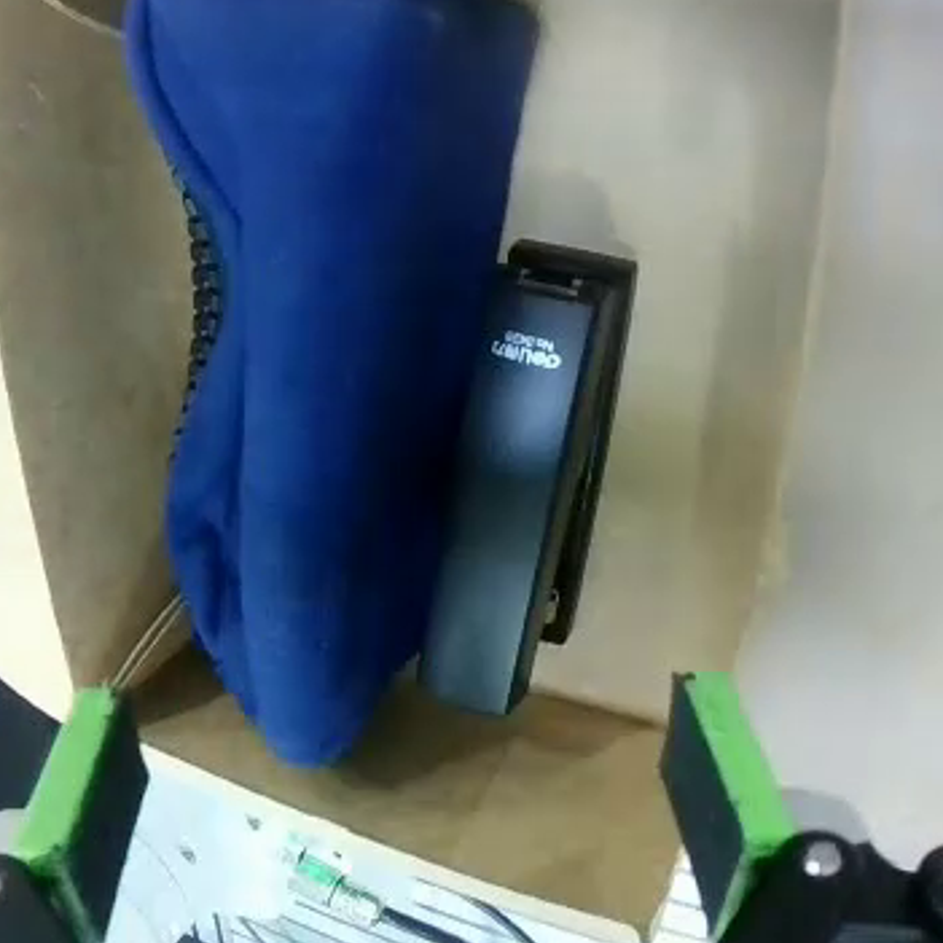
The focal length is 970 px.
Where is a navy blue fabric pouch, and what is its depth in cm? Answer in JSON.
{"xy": [329, 275], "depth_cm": 17.7}
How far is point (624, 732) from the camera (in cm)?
27.9
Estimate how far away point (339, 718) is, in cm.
24.3
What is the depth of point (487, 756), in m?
0.270
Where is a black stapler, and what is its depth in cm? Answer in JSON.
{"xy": [527, 476], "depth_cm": 20.8}
